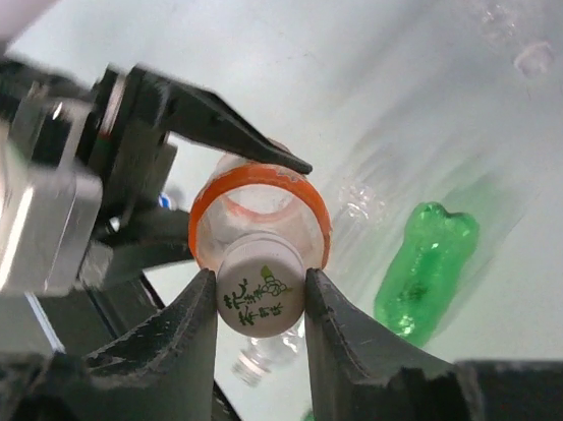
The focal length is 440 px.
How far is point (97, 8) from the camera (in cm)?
61.7
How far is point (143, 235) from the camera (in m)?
0.214
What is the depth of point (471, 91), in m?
0.445
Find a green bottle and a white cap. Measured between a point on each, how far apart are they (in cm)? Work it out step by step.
Green bottle: pixel (441, 233), depth: about 36.5 cm
White cap: pixel (261, 272), depth: about 13.9 cm
Gap across the image: about 14.9 cm
Depth gap = 36.5 - 13.9 = 22.6 cm
Distance = sqrt(gap across the image^2 + depth gap^2) = sqrt(14.9^2 + 22.6^2) = 27.1 cm
